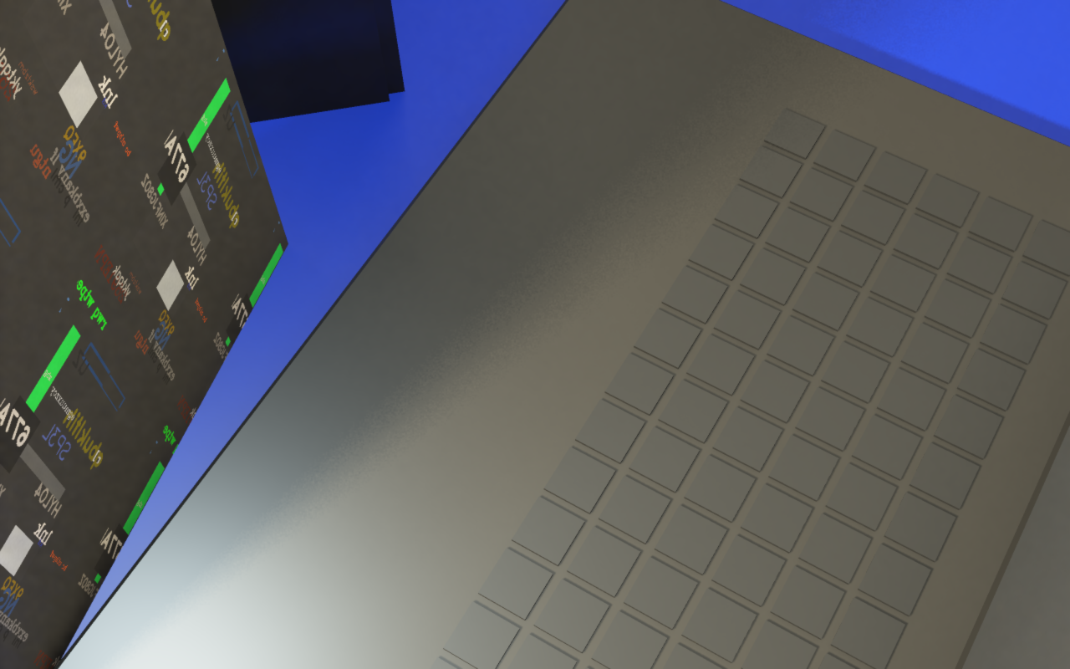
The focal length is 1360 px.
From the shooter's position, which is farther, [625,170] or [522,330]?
[625,170]

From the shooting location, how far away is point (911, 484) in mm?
410

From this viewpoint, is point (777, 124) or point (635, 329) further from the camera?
point (777, 124)

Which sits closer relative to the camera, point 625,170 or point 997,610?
point 997,610

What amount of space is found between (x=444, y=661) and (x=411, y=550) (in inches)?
1.40

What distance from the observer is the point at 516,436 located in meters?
0.421

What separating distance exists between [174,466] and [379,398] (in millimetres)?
69

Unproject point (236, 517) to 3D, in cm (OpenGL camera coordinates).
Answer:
(-9.0, -5.5, -41.0)

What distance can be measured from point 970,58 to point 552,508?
243 millimetres

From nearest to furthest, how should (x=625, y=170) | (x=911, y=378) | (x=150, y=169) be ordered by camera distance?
1. (x=150, y=169)
2. (x=911, y=378)
3. (x=625, y=170)

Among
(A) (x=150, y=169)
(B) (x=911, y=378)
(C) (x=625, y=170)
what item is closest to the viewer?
(A) (x=150, y=169)

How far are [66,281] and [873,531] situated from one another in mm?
239

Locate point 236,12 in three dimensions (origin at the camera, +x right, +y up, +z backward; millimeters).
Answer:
(-99, 107, -448)

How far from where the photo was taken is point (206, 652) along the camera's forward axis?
1.278ft

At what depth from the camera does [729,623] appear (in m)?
0.390

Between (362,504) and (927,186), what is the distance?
220mm

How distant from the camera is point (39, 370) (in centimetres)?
34.0

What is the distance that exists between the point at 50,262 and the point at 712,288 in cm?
21.1

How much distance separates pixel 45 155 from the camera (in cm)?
31.3

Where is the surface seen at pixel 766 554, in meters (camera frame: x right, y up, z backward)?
(0.068, -0.065, -0.400)

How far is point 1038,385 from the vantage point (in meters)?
0.427

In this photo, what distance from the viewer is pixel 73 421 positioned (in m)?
0.364

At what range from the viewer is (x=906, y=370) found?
1.412ft
